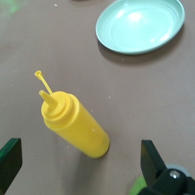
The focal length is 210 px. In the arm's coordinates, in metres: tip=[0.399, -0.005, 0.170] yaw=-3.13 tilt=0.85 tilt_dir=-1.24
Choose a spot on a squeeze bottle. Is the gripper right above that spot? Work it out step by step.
Squeeze bottle: pixel (74, 124)
Spot straight below the gripper: (130, 183)
Gap right in the image ~ -0.034 m
Gap up in the image ~ 0.042 m
Image right, in the arm's axes = (cos(yaw), sin(yaw)) = (cos(-3.13), sin(-3.13)) = (-1.000, -0.012)
Image up, in the arm's axes = (-sin(yaw), cos(yaw)) = (0.012, -1.000)
Move = gap right * image right + gap up * image up = -0.034 * (-1.000, -0.012) + 0.042 * (0.012, -1.000) = (0.035, -0.042) m
Goal = tip + move = (0.399, -0.005) + (0.035, -0.042) = (0.434, -0.047) m
Distance to move = sqrt(0.035**2 + (-0.042)**2) = 0.055 m
Lined up (within 0.02 m)? 0.055 >= 0.02, so no
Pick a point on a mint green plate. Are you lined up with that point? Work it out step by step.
Mint green plate: pixel (141, 21)
Spot straight below the gripper: (130, 183)
Gap right in the image ~ 0.067 m
Gap up in the image ~ 0.335 m
Image right, in the arm's axes = (cos(yaw), sin(yaw)) = (cos(-3.13), sin(-3.13)) = (-1.000, -0.012)
Image up, in the arm's axes = (-sin(yaw), cos(yaw)) = (0.012, -1.000)
Move = gap right * image right + gap up * image up = 0.067 * (-1.000, -0.012) + 0.335 * (0.012, -1.000) = (-0.063, -0.336) m
Goal = tip + move = (0.399, -0.005) + (-0.063, -0.336) = (0.336, -0.341) m
Distance to move = sqrt((-0.063)**2 + (-0.336)**2) = 0.342 m
Lined up (within 0.02 m)? 0.342 >= 0.02, so no
